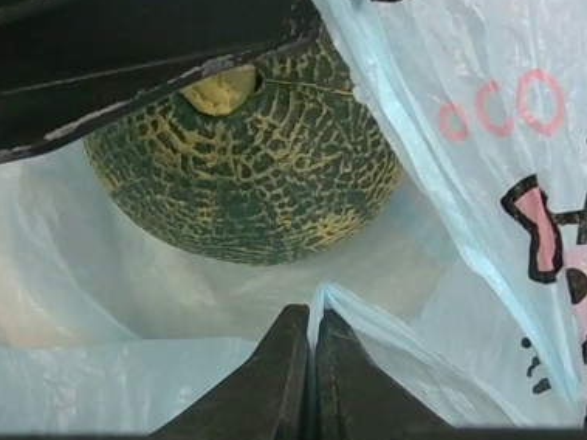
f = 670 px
Question: Can you tell if point (20, 230) is more than 20 centimetres away from the camera? Answer yes or no.
Answer: yes

Question: In this picture, how far from the camera is point (564, 409), in cm? A rough figure will do.
Answer: 13 centimetres

Question: Give the depth of point (226, 299) relative to the camera. I need it in cm. A rough figure will do.
Answer: 29 centimetres

Question: Which of point (257, 247) and point (347, 366) is the camera farther from?
Answer: point (257, 247)

Question: Between point (347, 366) and point (112, 256), what's the distance, in cm? A rough figure will do.
Answer: 21 centimetres

Question: Where along the depth axis is point (112, 256), counting from the camera, in cm? A rough figure will do.
Answer: 29 centimetres

Question: Find the distance between point (462, 209) and the camera. I need it in cm. A rough figure will do.
Answer: 13 centimetres

Question: I'm wondering how far point (564, 409) is from point (257, 247). I need it in cm. A rough figure will do.
Answer: 12 centimetres

